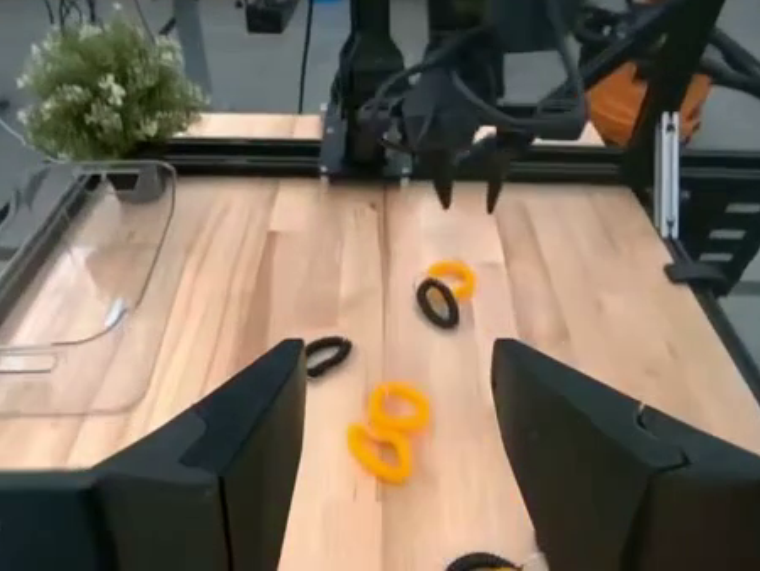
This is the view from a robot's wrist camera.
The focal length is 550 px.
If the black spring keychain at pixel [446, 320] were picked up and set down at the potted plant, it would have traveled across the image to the left.
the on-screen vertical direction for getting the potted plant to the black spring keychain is down
